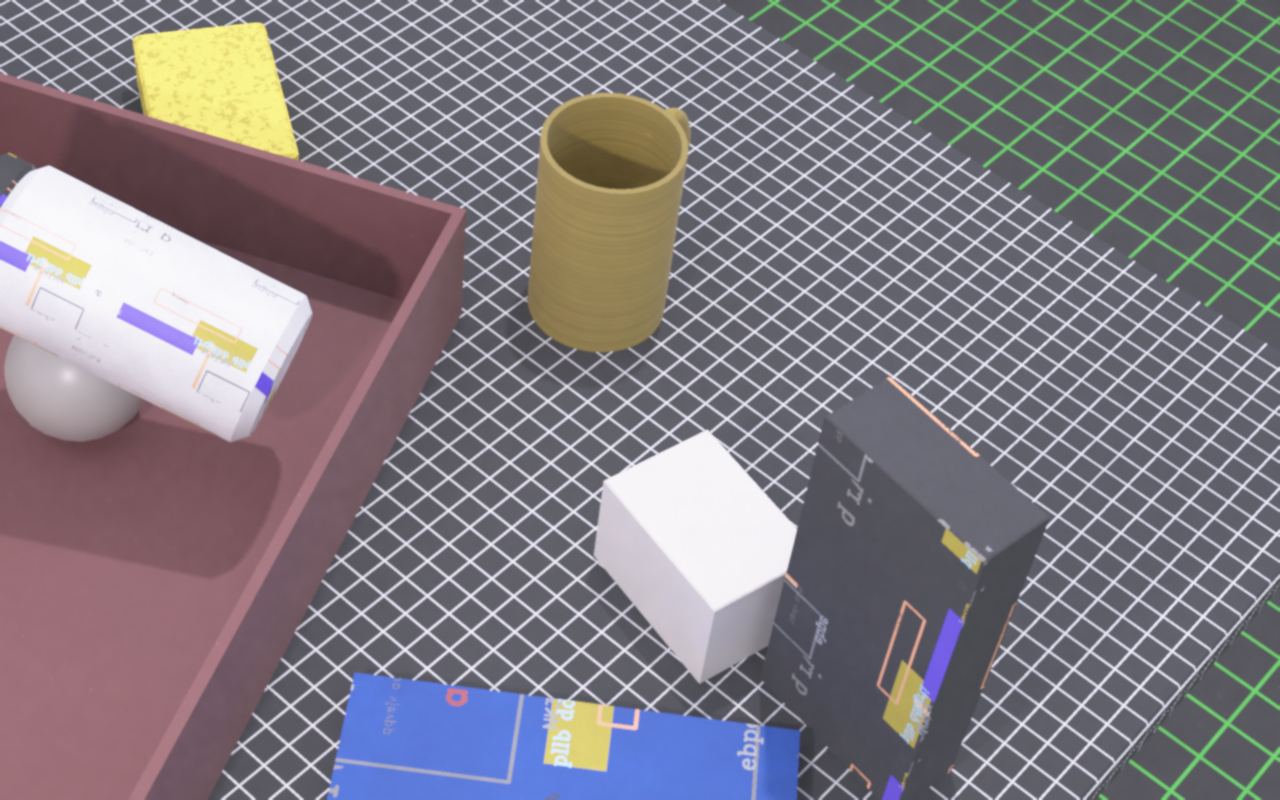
I'd like the distance from the camera to the box at pixel (x=897, y=590).
approximately 85.3 centimetres

What is the distance between the camera and the spot at (x=664, y=283)?
approximately 109.0 centimetres

What's the range from the camera to the spot at (x=346, y=322)?
approximately 109.2 centimetres

What depth does the camera see the mug at pixel (x=604, y=231) at?
approximately 103.4 centimetres

Give the depth of the spot at (x=327, y=459) relative to the camera.
approximately 94.1 centimetres

